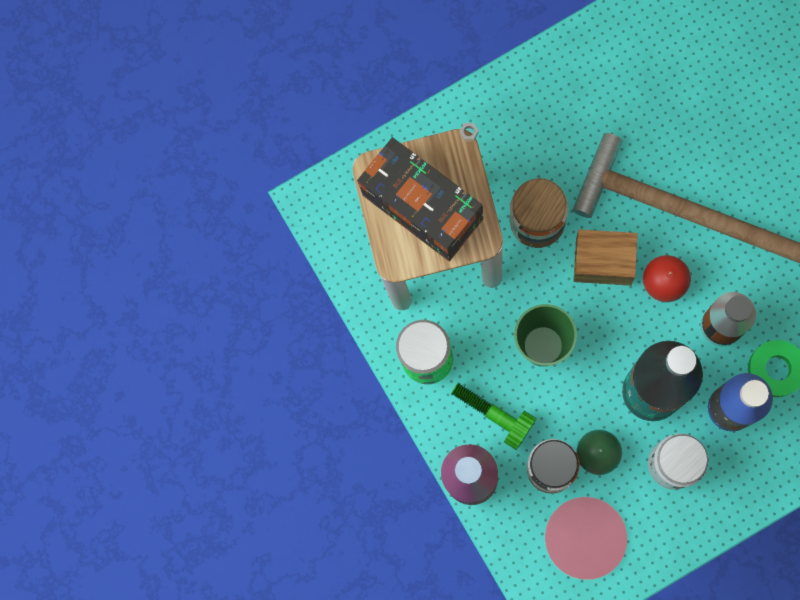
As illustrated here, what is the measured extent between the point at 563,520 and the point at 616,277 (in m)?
0.312

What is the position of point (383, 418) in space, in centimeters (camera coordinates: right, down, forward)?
(-3.0, 21.5, 259.5)

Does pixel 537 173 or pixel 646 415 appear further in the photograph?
pixel 537 173

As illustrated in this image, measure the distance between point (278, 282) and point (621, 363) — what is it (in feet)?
3.196

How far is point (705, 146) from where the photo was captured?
1.871m

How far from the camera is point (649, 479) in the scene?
1.801m

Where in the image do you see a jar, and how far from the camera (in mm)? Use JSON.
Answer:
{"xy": [538, 213], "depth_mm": 1772}

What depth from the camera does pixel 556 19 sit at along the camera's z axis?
2704mm

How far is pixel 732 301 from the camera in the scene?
5.567 ft

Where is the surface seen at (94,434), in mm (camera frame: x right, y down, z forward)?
(-560, 247, 2626)

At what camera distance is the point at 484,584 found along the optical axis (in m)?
2.531

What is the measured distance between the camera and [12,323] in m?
2.674

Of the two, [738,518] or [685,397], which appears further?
[738,518]

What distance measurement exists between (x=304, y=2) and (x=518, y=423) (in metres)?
1.253

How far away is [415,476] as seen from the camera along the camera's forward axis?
8.441ft

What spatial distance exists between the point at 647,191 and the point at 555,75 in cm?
20.4

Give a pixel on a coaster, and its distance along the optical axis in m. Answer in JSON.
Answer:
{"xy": [586, 538], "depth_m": 1.790}

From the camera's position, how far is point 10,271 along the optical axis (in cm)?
269.1
